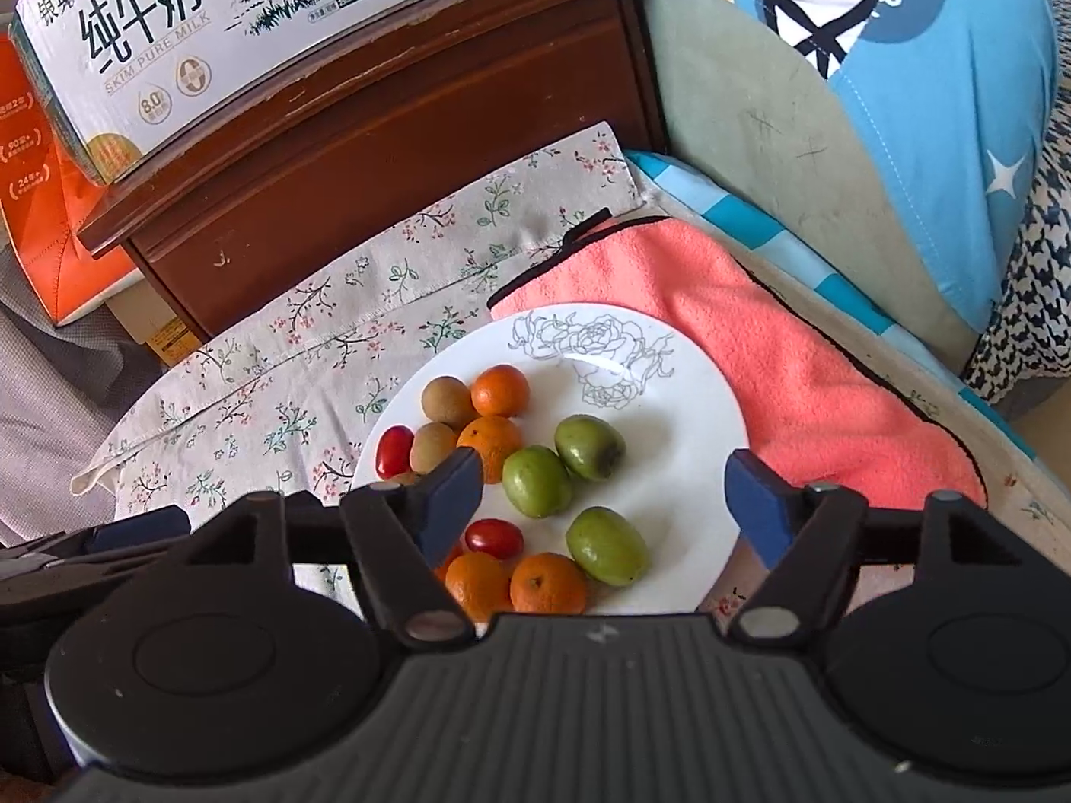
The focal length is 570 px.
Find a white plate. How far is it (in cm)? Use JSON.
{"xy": [623, 368], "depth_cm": 29.1}
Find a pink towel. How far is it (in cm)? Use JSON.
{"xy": [818, 416], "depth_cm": 24.1}
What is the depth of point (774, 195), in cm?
37.7
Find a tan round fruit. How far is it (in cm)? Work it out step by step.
Position in the image: (446, 403)
Opposite edges: (429, 419), (467, 387)
Span in the image = sqrt((467 - 429)^2 + (419 - 387)^2) = 50 px
True span: about 2.7 cm
Distance from the camera = focal length * true span / span in the image = 570 * 2.7 / 50 = 30.8 cm
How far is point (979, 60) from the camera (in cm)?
17.0
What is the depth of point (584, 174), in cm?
43.6
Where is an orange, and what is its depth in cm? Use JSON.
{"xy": [547, 584], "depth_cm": 20.4}
